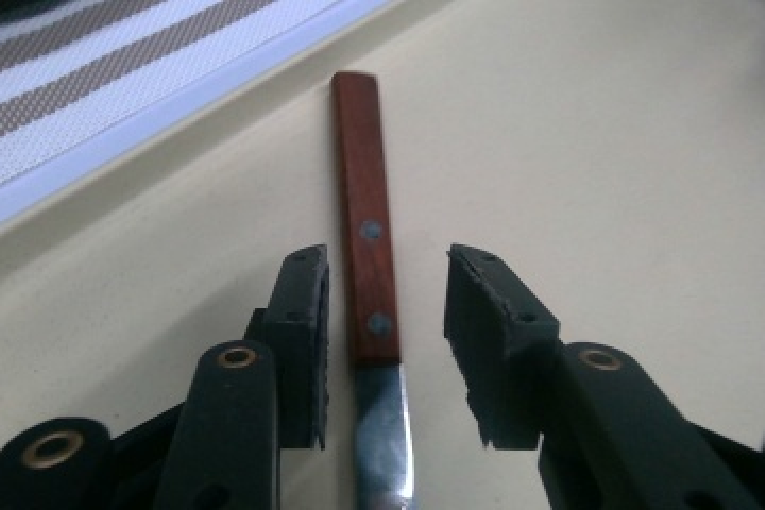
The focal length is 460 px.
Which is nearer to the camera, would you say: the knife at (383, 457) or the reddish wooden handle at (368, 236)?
The knife

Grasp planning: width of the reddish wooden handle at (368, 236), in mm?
13 millimetres

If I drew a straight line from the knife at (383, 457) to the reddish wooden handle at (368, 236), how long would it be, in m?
0.060 metres

